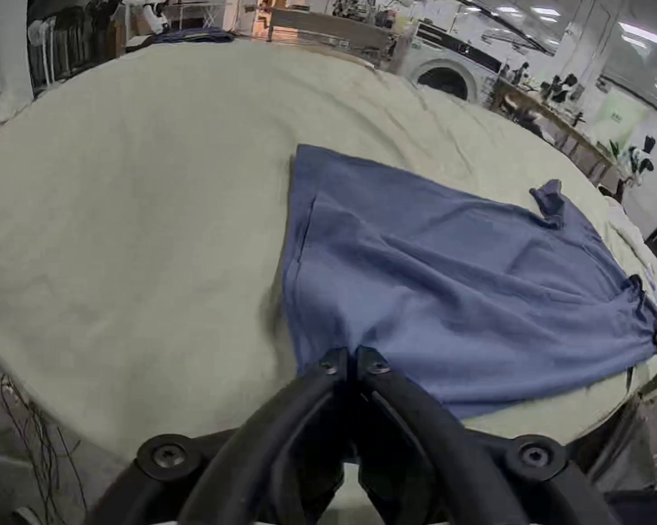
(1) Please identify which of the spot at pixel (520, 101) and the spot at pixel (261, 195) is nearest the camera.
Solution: spot at pixel (261, 195)
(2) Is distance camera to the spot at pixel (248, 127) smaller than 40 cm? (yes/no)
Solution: Yes.
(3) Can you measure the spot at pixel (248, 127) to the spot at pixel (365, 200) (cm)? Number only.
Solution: 19.2
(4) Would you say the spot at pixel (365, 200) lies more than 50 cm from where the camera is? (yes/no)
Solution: No.
